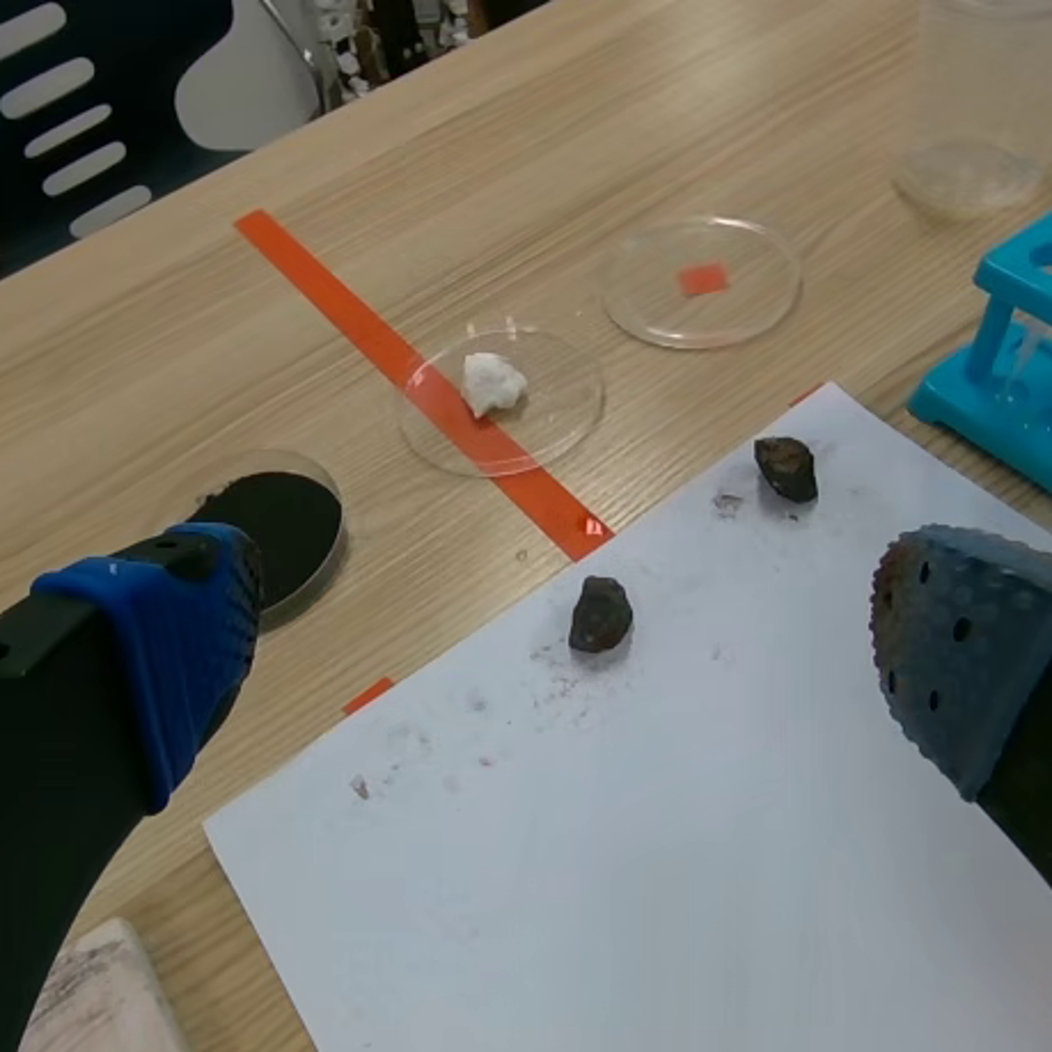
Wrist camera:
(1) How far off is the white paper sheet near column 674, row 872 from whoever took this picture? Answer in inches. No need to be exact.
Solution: 11 inches, roughly.
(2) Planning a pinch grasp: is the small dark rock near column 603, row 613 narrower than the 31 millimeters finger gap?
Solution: yes
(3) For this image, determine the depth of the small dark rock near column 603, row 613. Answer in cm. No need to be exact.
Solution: Depth: 31 centimeters.
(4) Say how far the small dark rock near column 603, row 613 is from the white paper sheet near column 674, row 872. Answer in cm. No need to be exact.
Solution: 9 centimeters or so.
